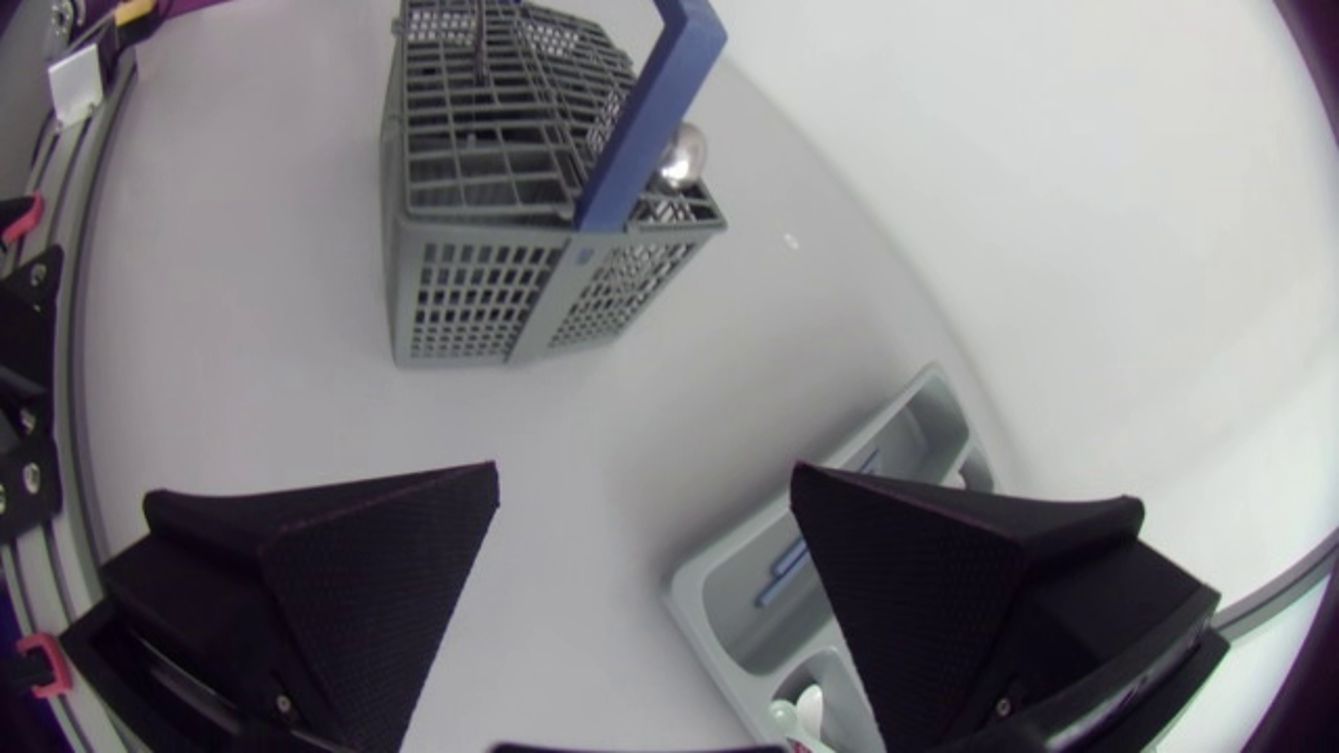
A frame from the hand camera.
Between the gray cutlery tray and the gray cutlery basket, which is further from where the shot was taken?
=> Looks like the gray cutlery tray.
